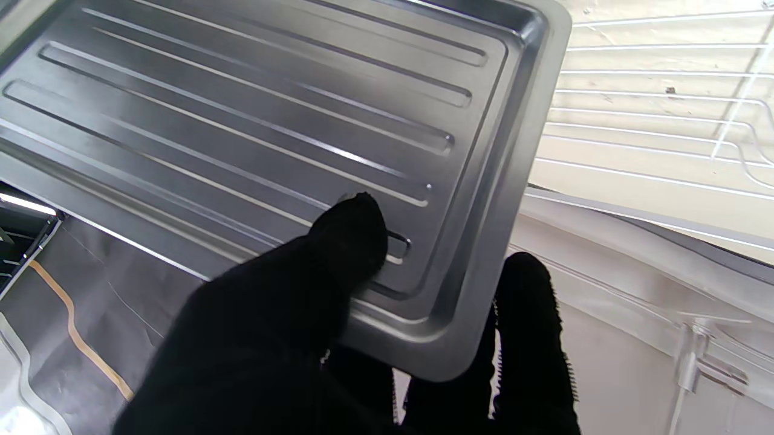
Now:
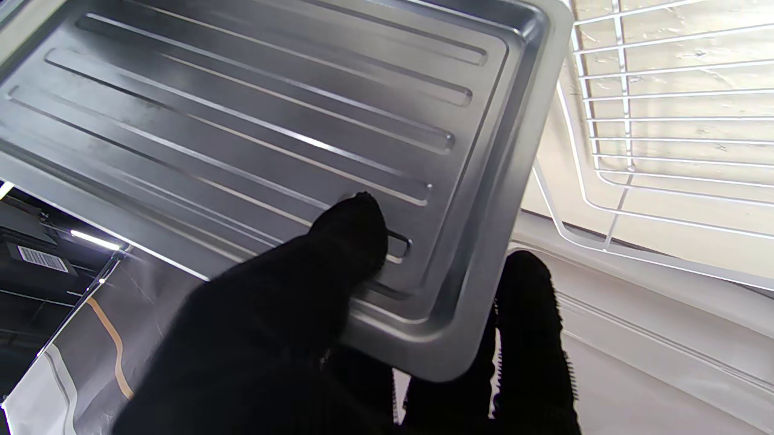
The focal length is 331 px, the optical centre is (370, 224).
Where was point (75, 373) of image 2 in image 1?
[24, 335]
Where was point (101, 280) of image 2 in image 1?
[41, 245]
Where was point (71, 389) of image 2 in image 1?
[22, 350]
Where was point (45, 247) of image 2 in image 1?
out of view
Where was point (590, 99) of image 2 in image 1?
hidden
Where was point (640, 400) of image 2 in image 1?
hidden
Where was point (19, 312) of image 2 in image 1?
out of view
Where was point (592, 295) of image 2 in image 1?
[513, 235]
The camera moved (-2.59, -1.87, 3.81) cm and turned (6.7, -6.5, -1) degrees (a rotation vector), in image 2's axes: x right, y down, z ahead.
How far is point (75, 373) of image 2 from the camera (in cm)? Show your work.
Same point in image 1: (24, 335)
Lens distortion: too large to triangulate
Depth by eye ≈ 85.3 cm
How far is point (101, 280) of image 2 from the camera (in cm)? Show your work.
Same point in image 1: (41, 245)
Lens distortion: small
Without the rotation = (41, 245) rotated by (-6.7, 6.5, 1) degrees = (104, 275)
Shift in y = 275 - 280 = -5 px, too small to triangulate
Depth by eye ≈ 99.3 cm
